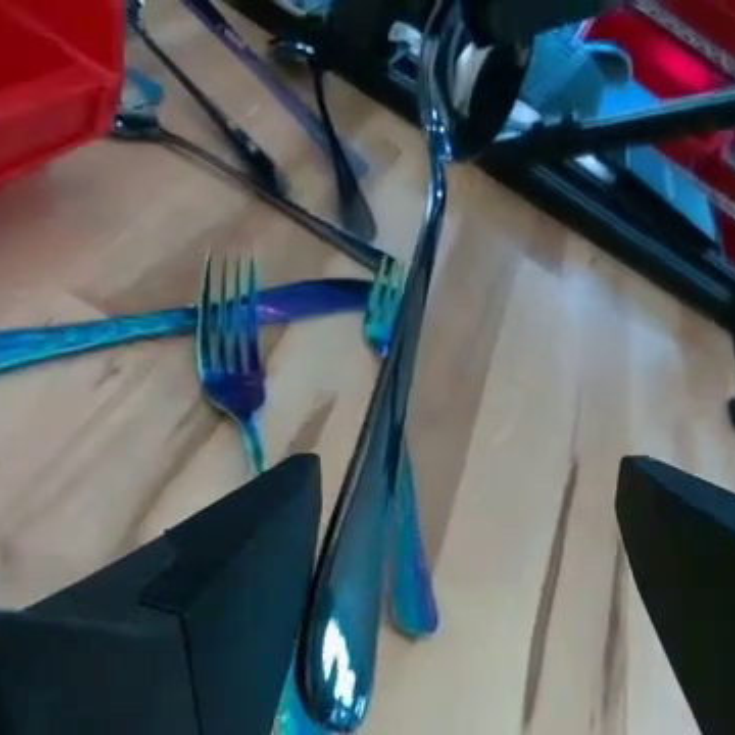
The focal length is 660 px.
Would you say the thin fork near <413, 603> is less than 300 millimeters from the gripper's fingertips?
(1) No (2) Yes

(2) Yes

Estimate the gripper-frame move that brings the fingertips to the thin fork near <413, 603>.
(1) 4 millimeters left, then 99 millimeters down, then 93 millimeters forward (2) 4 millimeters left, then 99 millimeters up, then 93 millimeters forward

(1) 4 millimeters left, then 99 millimeters down, then 93 millimeters forward

